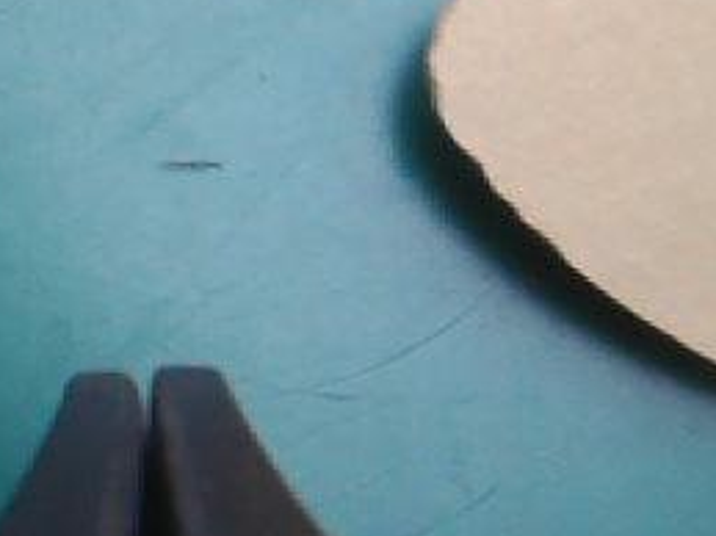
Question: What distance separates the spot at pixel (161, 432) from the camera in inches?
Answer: 4.1 inches

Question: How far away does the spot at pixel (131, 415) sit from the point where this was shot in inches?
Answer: 4.2 inches

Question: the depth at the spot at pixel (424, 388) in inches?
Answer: 8.4 inches

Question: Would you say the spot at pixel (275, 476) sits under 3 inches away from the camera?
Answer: no

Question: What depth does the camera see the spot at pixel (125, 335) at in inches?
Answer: 8.1 inches

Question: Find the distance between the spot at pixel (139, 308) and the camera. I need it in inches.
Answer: 8.2 inches

